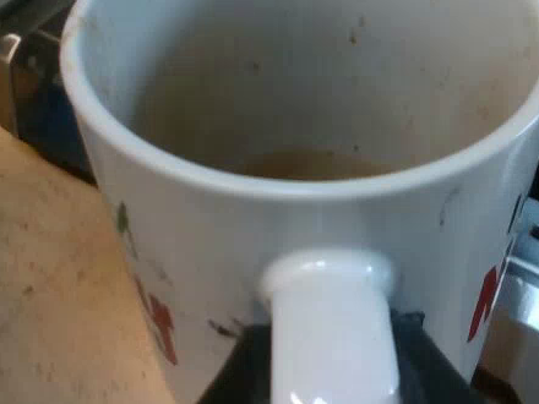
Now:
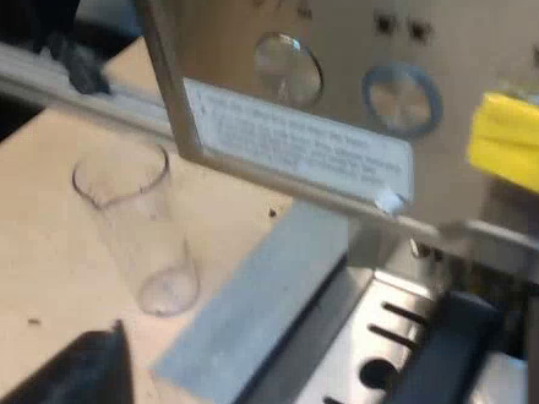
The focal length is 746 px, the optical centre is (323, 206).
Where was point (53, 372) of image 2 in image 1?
on the gripper
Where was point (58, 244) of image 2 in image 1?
out of view
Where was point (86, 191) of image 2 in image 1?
out of view
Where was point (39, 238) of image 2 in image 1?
out of view
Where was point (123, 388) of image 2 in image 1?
on the gripper
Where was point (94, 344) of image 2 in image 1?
on the gripper
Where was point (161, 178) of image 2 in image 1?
out of view
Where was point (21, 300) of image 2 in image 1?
out of view
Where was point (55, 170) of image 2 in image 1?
out of view
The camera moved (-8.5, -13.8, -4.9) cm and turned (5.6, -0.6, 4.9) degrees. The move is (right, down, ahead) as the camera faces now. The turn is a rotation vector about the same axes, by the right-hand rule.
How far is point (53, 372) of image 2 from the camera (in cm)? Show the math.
Match in image 1: it moves with the camera, so can't triangulate
Estimated depth ≈ 9.1 cm
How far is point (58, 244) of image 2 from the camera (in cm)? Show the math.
Match in image 1: out of view, so can't triangulate
Estimated depth ≈ 53.5 cm
